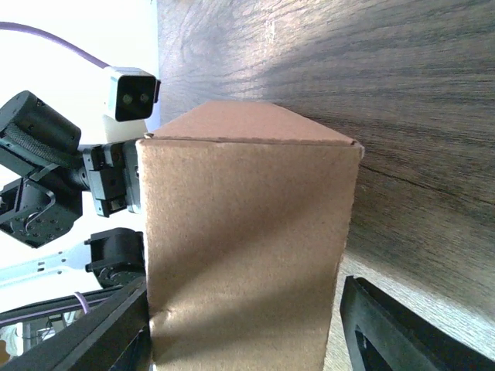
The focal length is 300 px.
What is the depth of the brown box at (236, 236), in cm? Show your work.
Actual size ≈ 5.0 cm
Edges: (146, 236), (346, 236)
Size in the image = 346 - 146 = 200 px
Depth = focal length * actual size / size in the image = 300 * 5.0 / 200 = 7.5 cm
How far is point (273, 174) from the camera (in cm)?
6.9
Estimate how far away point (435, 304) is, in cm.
12.9
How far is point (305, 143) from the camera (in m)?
0.07
